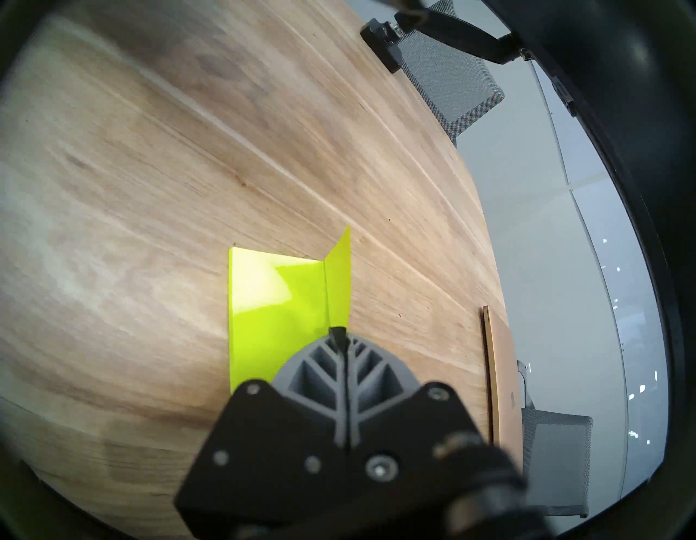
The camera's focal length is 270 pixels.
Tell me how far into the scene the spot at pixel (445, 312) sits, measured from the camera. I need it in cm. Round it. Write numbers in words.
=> thirty-three centimetres
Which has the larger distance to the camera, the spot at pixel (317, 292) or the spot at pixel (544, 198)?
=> the spot at pixel (544, 198)
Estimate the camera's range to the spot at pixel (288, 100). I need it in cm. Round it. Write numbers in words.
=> twenty-one centimetres
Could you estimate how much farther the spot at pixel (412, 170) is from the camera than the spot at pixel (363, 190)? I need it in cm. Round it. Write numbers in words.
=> twelve centimetres
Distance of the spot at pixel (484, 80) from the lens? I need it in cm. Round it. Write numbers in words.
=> eighty-nine centimetres
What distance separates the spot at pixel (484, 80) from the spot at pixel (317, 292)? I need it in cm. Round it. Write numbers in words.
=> one hundred fifteen centimetres
